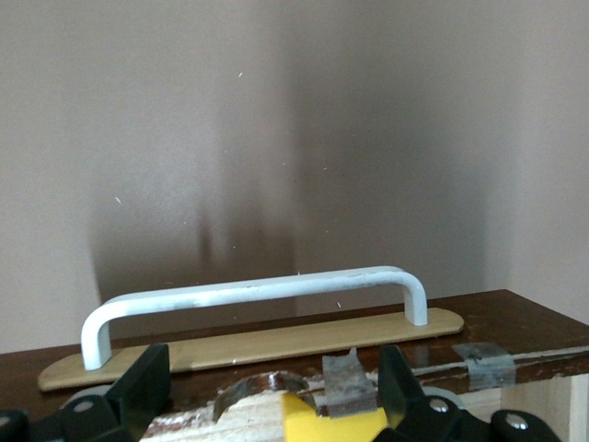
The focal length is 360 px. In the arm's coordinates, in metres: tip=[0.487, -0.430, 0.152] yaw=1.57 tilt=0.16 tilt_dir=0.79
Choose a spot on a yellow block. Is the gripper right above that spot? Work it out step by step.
Yellow block: pixel (304, 425)
Going straight down, the gripper lands at: (274, 359)
Error right in the image: about 0.012 m
Error up in the image: about -0.036 m
Image right, in the arm's axes = (cos(yaw), sin(yaw)) = (cos(1.57), sin(1.57)) = (0.001, 1.000)
Image up, in the arm's axes = (-sin(yaw), cos(yaw)) = (-1.000, 0.001)
Move = error right * image right + error up * image up = 0.012 * (0.001, 1.000) + (-0.036) * (-1.000, 0.001) = (0.036, 0.012) m
Target = tip + move = (0.487, -0.430) + (0.036, 0.012) = (0.523, -0.418) m
Length of the move = sqrt(0.036^2 + 0.012^2) = 0.038 m
Lined up (within 0.02 m)? 0.038 >= 0.02, so no
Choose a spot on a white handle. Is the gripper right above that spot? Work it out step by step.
White handle: pixel (142, 303)
Going straight down, the gripper lands at: (274, 359)
Error right in the image: about -0.061 m
Error up in the image: about 0.026 m
Image right, in the arm's axes = (cos(yaw), sin(yaw)) = (cos(1.57), sin(1.57)) = (0.001, 1.000)
Image up, in the arm's axes = (-sin(yaw), cos(yaw)) = (-1.000, 0.001)
Move = error right * image right + error up * image up = -0.061 * (0.001, 1.000) + 0.026 * (-1.000, 0.001) = (-0.026, -0.061) m
Target = tip + move = (0.487, -0.430) + (-0.026, -0.061) = (0.461, -0.491) m
Length of the move = sqrt((-0.026)^2 + (-0.061)^2) = 0.066 m
Lined up (within 0.02 m)? 0.066 >= 0.02, so no
